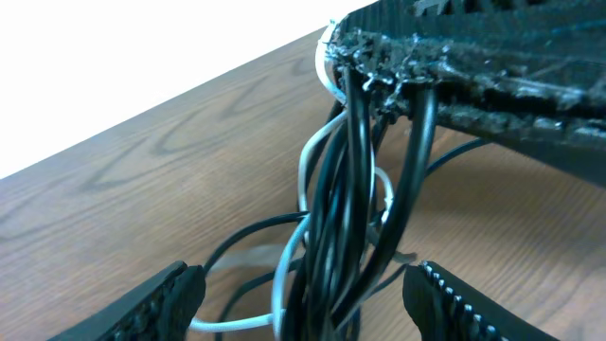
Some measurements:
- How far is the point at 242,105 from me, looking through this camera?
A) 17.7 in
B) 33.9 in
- A)
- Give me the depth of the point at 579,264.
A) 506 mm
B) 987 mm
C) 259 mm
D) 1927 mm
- C)
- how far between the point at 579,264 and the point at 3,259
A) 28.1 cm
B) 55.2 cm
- B)
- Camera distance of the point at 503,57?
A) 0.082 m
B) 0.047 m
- B)
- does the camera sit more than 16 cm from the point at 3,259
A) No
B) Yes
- B)
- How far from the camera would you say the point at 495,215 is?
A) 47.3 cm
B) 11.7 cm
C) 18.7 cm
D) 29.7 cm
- D)
